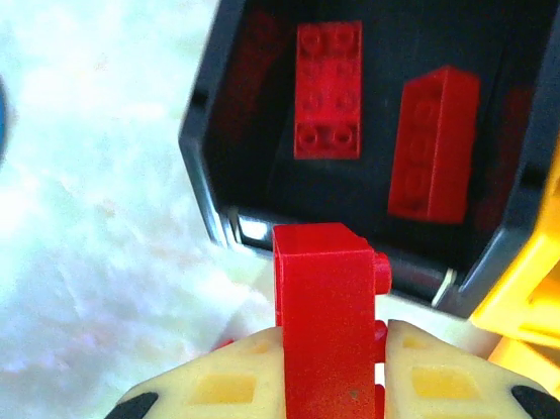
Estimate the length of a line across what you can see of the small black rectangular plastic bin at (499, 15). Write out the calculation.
True size ≈ 11.8 cm
Edge pixels: (206, 45), (556, 139)
Size in the image = √((556 − 206)² + (139 − 45)²) = 362 px
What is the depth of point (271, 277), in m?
0.21
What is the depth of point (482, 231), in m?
0.14
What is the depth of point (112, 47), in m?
0.23
